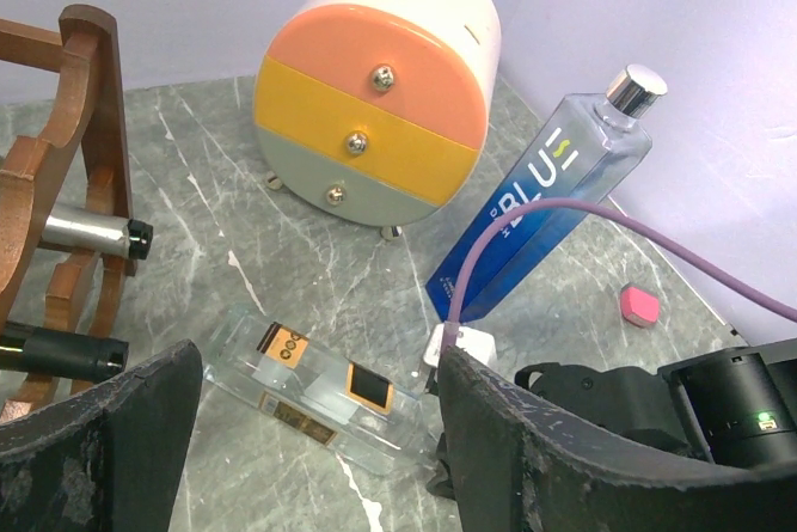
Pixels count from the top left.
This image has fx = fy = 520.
Operator: If a gradient fades the image to black at its bottom edge, which of the blue bottle at 588,148 or the black cap at 138,230 would be dimmed more?
Robot: the black cap
Operator: To push the blue bottle at 588,148 toward the black cap at 138,230, should I put my hand on the left or right side of the blue bottle at 588,148, as seen from the camera?
Robot: right
Operator: If the black cap at 138,230 were mistakenly moved to exactly where the blue bottle at 588,148 is, would it shift to the right or left?
Robot: right
Operator: Nudging the wine rack at 74,53 so it sits further from the image's vertical centre line means moving it which way, right or left?
Robot: left
Operator: If you cropped rows off the top of the photo one at a time, which of the black cap at 138,230 or the blue bottle at 588,148 would disappear first?
Robot: the blue bottle
